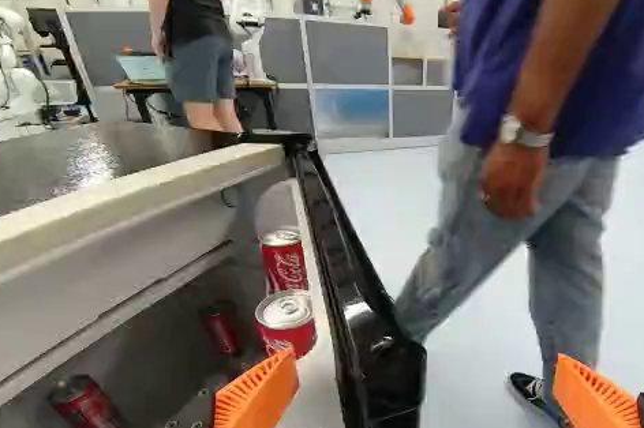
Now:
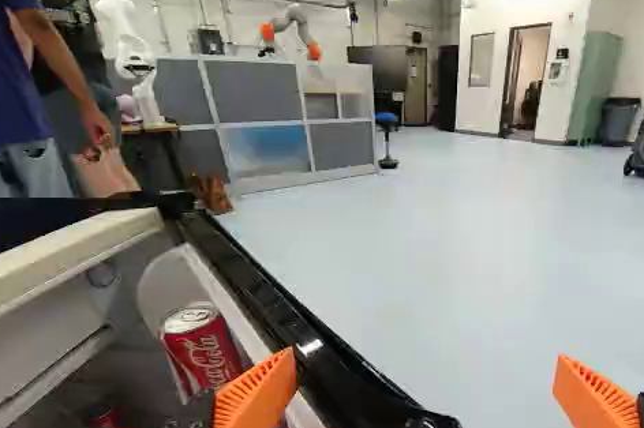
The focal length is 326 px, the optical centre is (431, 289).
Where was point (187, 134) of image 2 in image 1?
[284, 92]
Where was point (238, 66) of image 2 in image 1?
[333, 27]
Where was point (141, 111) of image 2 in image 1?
[247, 66]
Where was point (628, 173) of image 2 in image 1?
out of view
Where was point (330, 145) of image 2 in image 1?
[410, 112]
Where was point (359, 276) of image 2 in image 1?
[423, 242]
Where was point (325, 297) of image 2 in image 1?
[389, 258]
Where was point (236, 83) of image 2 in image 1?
[331, 45]
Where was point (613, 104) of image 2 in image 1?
out of view
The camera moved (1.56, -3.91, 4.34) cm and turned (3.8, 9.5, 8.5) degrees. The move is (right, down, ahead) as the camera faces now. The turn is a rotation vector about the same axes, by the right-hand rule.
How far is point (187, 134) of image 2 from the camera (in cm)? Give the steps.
Match in image 1: (284, 92)
Lens distortion: small
With the camera's turn undone = (284, 92) rotated by (-3.8, -9.5, -8.5) degrees = (191, 131)
Parallax in x = 191 − 187 = 4 px, too small to triangulate
Depth ≈ 288.0 cm
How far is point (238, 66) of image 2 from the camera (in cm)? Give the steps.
Match in image 1: (333, 27)
Lens distortion: small
With the camera's turn undone = (333, 27) rotated by (-3.8, -9.5, -8.5) degrees = (239, 64)
Parallax in y = 64 − 66 = -2 px, too small to triangulate
Depth ≈ 297.6 cm
